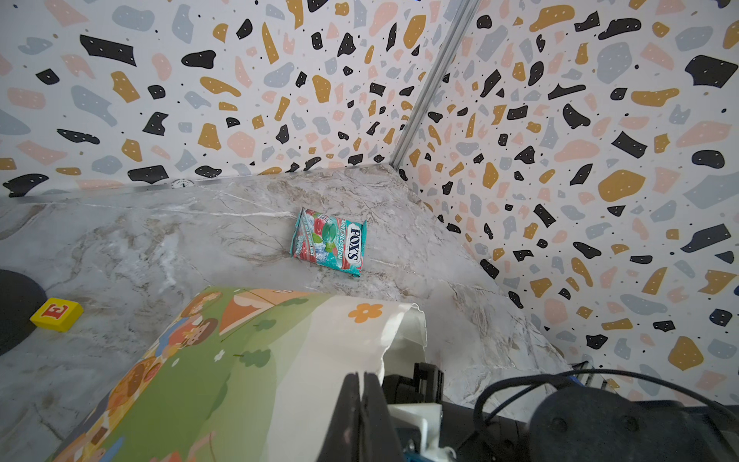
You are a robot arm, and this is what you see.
the teal packet est. width: 5.6 inches.
camera range to the small yellow cube: 12.0 inches.
range to the teal packet: 20.0 inches.
